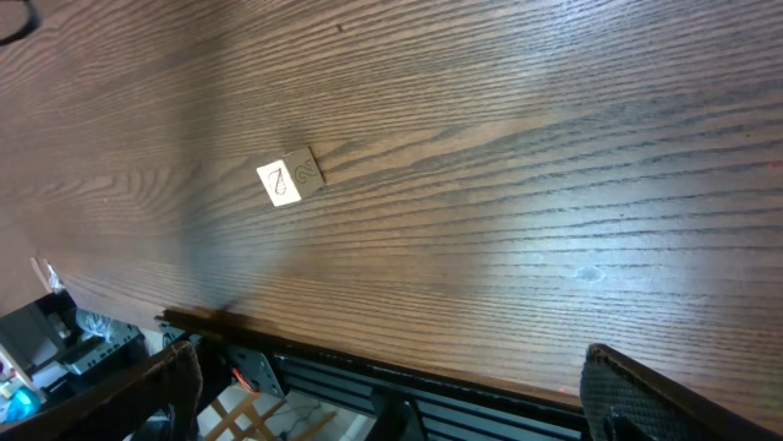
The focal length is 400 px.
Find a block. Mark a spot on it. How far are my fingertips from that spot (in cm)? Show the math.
Where the fingertips would meet: pixel (387, 364), depth ≈ 9.5 cm
Block: pixel (291, 178), depth ≈ 26.9 cm
Ahead = object depth - fingertip depth = 26.9 - 9.5 = 17.4 cm
Right of the fingertips ≈ -6.5 cm
Down from the fingertips ≈ -6.2 cm
Distance = √(ahead² + right² + down²) = √(17.4² + (-6.5)² + (-6.2)²) = 19.6 cm
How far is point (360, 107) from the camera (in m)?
0.250
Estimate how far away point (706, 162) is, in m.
0.173
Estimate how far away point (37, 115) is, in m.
0.502
